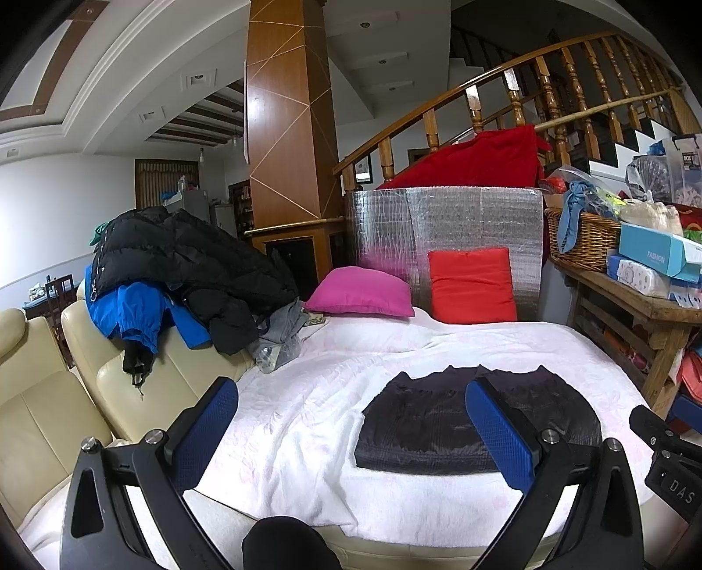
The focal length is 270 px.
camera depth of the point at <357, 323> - 38in
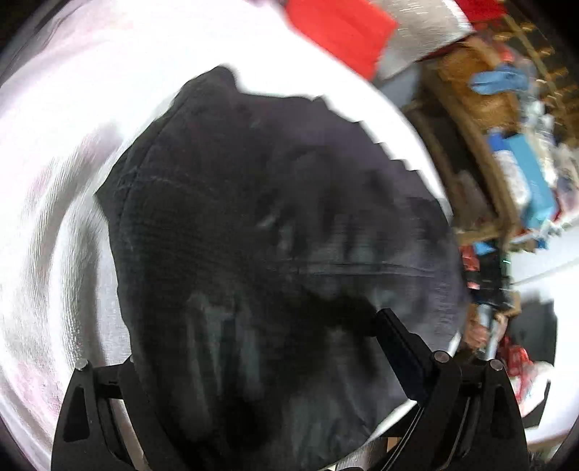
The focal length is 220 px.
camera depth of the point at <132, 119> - 5in
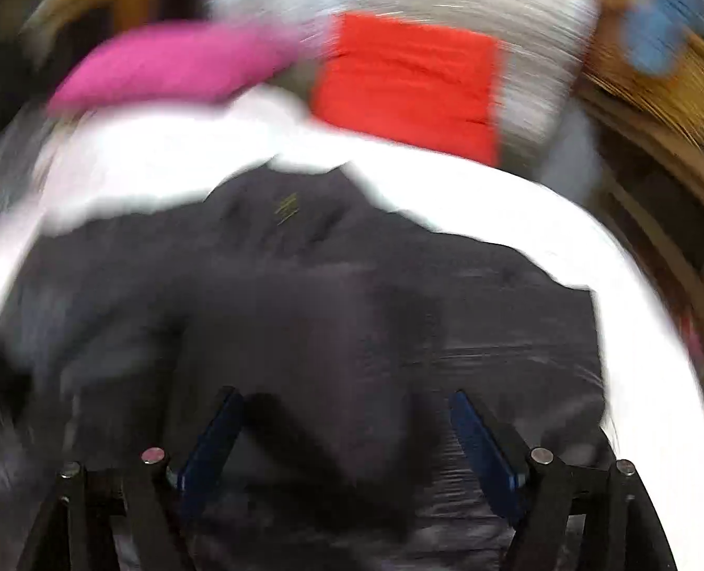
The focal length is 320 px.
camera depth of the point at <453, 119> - 22in
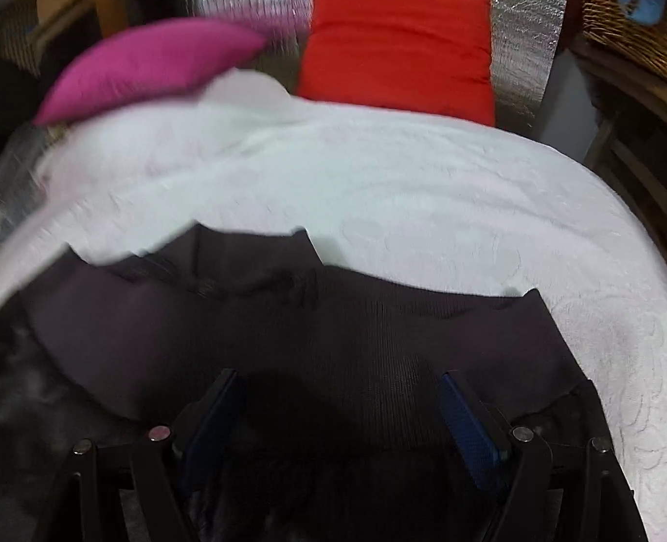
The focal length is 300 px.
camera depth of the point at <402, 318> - 6in
